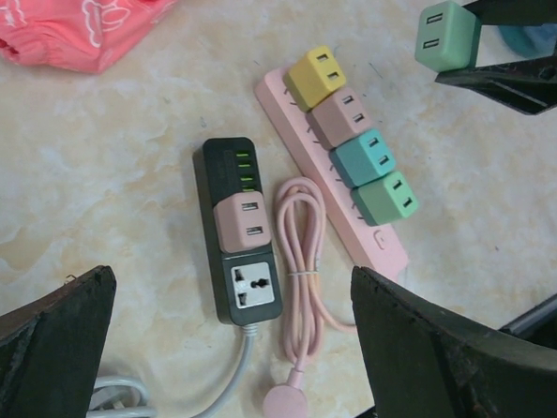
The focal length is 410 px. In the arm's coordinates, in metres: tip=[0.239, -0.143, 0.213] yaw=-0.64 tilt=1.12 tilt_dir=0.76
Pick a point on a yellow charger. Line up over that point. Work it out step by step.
Yellow charger: pixel (314, 79)
Spot straight below the gripper: (152, 298)
Gap right in the picture ~ 0.120 m
Gap up in the picture ~ 0.185 m
Picture right, in the arm's axes = (cos(yaw), sin(yaw)) = (cos(-0.64), sin(-0.64)) = (0.802, -0.597)
Picture up, in the arm's axes = (-sin(yaw), cos(yaw)) = (0.597, 0.802)
Move = gap right * picture right + gap up * picture up = 0.120 * (0.802, -0.597) + 0.185 * (0.597, 0.802) = (0.207, 0.077) m
Goal = tip + move = (0.239, -0.143) + (0.207, 0.077) = (0.446, -0.066) m
Distance to move = sqrt(0.207**2 + 0.077**2) = 0.221 m
Lined up to begin with (within 0.02 m)? 0.221 >= 0.02, so no
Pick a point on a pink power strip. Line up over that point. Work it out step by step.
Pink power strip: pixel (372, 244)
Spot straight below the gripper: (152, 298)
Gap right in the picture ~ 0.204 m
Gap up in the picture ~ 0.054 m
Picture right, in the arm's axes = (cos(yaw), sin(yaw)) = (cos(-0.64), sin(-0.64)) = (0.802, -0.597)
Picture up, in the arm's axes = (-sin(yaw), cos(yaw)) = (0.597, 0.802)
Move = gap right * picture right + gap up * picture up = 0.204 * (0.802, -0.597) + 0.054 * (0.597, 0.802) = (0.196, -0.078) m
Goal = tip + move = (0.239, -0.143) + (0.196, -0.078) = (0.435, -0.221) m
Distance to move = sqrt(0.196**2 + (-0.078)**2) = 0.211 m
Lined up to begin with (within 0.02 m)? 0.211 >= 0.02, so no
